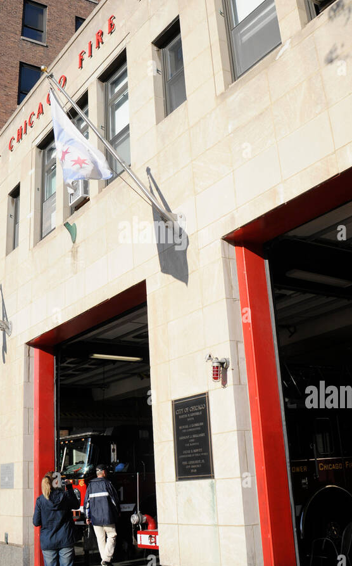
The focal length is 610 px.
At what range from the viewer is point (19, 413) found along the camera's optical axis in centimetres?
1378

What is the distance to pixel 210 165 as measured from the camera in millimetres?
8927

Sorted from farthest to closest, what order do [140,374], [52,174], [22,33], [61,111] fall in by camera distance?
[22,33] > [140,374] > [52,174] > [61,111]

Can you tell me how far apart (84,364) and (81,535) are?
6.12 m

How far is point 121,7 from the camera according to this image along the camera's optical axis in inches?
476

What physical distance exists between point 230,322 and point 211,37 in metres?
4.48

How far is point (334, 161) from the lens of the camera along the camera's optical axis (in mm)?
7017

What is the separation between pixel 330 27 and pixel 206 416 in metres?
5.20

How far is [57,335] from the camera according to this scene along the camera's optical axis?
44.0ft

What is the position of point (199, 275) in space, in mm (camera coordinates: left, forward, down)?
(-333, 8856, -114)

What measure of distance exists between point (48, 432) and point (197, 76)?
8.45 meters

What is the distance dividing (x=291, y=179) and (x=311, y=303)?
7140 mm

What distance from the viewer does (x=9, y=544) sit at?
45.0ft

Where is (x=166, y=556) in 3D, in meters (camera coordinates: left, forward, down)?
(0.14, 8.82, 3.90)

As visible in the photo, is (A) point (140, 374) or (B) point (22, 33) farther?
(B) point (22, 33)

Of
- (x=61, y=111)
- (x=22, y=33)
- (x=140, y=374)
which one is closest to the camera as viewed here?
(x=61, y=111)

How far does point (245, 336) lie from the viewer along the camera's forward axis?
8234 millimetres

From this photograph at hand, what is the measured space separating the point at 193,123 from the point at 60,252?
495cm

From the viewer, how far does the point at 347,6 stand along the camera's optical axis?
23.3 feet

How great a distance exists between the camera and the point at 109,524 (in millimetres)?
12525

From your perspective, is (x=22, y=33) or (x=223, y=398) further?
(x=22, y=33)

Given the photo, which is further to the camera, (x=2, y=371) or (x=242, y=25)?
(x=2, y=371)

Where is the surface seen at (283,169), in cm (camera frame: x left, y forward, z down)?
(-135, 765, -143)
